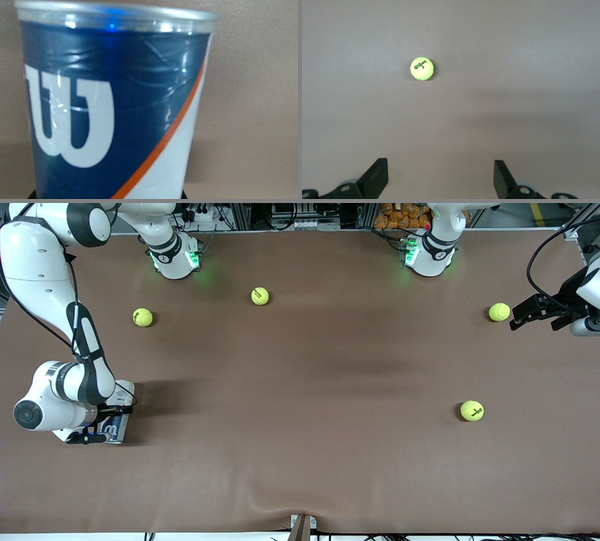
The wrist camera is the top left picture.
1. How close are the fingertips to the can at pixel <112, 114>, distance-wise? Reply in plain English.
Straight-line range from the fingertips to the can at pixel <112, 114>: 9.2 centimetres.
